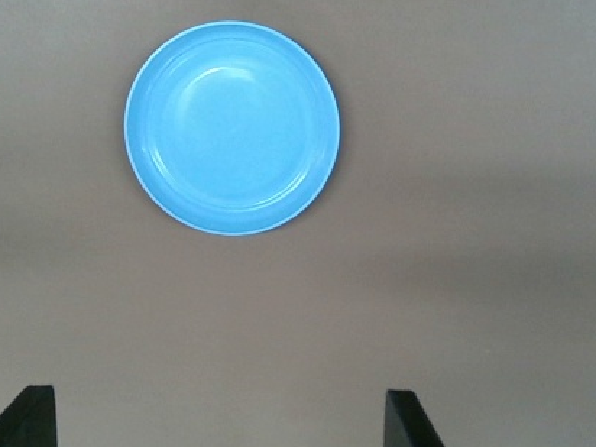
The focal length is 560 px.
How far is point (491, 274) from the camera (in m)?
0.56
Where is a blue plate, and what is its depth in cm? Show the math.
Location: (232, 117)
Edge pixels: (125, 128), (339, 128)
Span in the image = 339 - 125 = 214 px
True span ≈ 20.0 cm
Depth = focal length * true span / span in the image = 560 * 20.0 / 214 = 52.3 cm
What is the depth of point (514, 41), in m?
0.51
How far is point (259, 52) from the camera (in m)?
0.51
